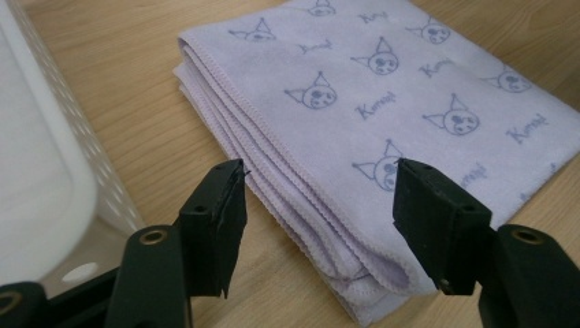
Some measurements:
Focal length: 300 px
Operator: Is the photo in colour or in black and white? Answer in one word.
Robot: Colour
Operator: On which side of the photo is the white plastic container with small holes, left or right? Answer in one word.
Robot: Left
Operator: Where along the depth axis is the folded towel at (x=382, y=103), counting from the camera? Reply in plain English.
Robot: Maybe 171 mm.
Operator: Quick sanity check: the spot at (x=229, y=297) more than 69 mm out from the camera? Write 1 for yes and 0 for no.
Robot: 1
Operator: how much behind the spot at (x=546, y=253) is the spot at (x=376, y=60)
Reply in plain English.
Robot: Close to 129 mm.
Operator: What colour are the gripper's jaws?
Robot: The gripper's jaws are black.
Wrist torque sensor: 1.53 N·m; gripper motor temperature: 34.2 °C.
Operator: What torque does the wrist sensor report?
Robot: The wrist sensor reports a torque of 1.53 N·m.
